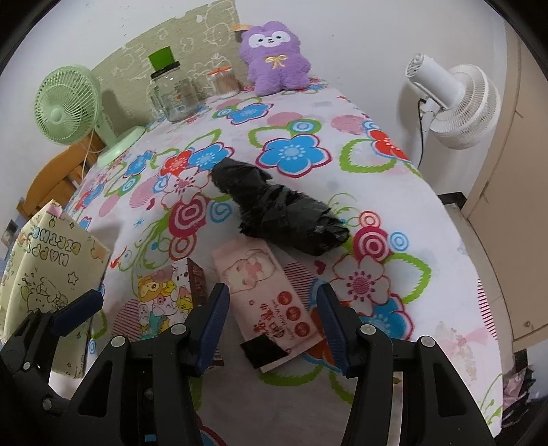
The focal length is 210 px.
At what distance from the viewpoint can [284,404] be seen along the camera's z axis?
0.295ft

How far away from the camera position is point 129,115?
1.521 feet

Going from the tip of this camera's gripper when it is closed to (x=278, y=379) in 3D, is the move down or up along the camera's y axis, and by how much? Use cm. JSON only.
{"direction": "down", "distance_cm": 4.6}

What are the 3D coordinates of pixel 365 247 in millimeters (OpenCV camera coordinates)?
(65, 9, 137)

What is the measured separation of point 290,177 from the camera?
193 mm

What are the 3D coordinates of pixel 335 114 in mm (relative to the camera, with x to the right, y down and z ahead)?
(92, -175, 261)

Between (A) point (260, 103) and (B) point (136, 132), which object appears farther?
(B) point (136, 132)

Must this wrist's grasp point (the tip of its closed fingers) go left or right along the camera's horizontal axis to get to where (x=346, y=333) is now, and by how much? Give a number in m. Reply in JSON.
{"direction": "right", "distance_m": 0.028}

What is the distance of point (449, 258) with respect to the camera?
0.114m

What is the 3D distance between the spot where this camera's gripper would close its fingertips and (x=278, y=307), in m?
0.011

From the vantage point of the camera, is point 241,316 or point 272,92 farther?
point 272,92

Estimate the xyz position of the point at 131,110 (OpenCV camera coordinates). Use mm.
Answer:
(-431, -378, 453)

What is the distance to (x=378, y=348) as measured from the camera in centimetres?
6.2

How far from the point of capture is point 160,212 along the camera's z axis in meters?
0.208

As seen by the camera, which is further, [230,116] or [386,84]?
[386,84]

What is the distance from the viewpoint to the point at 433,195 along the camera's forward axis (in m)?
0.148

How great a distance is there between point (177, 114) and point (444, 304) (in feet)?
1.737

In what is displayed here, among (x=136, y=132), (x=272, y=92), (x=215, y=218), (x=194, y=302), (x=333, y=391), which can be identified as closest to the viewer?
(x=333, y=391)

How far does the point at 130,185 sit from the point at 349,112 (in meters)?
0.354

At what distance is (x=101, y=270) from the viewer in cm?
17.2

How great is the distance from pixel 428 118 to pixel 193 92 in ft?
1.981

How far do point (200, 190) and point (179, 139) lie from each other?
0.186 meters

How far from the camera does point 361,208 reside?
0.157 meters

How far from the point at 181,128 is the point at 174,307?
380 millimetres

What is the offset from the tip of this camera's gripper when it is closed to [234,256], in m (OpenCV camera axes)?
(-0.028, -0.021, 0.016)

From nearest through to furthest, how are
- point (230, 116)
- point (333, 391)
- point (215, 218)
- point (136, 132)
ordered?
point (333, 391), point (215, 218), point (230, 116), point (136, 132)

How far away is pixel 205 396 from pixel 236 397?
0.021 meters
